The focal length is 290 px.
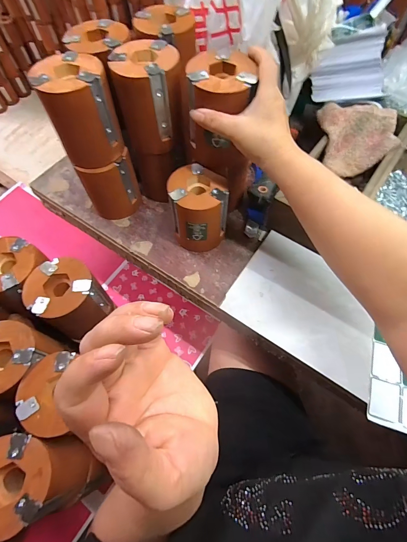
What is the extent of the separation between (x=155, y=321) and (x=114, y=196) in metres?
0.342

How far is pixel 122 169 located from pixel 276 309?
0.288m

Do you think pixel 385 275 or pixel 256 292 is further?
pixel 256 292

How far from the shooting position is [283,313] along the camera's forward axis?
0.379 meters

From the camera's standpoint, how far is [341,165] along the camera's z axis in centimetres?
45.8

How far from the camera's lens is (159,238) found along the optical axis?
0.452 metres

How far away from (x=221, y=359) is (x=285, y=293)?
0.178m

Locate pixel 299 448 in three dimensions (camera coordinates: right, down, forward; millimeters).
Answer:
(139, 257, 418)

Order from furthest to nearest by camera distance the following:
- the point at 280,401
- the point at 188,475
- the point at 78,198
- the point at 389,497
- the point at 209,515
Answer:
the point at 78,198 → the point at 280,401 → the point at 209,515 → the point at 389,497 → the point at 188,475

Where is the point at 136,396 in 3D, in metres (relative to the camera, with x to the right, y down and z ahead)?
(-0.037, 0.070, 0.160)

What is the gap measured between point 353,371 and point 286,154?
10.29 inches

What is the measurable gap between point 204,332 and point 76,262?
0.338m

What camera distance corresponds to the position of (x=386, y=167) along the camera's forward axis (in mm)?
412

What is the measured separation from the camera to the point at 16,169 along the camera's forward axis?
1344 mm

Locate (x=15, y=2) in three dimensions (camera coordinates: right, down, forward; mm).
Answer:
(-878, -1256, 1347)

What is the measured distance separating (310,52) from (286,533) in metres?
0.509

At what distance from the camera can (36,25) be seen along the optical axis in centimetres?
136.6

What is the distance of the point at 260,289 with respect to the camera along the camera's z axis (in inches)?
15.50

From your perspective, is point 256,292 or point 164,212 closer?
point 256,292

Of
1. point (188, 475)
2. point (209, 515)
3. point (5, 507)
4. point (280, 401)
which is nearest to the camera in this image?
point (188, 475)

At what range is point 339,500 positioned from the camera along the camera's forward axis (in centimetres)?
20.9

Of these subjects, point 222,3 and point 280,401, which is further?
point 280,401

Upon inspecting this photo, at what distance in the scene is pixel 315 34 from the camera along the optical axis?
0.360 meters
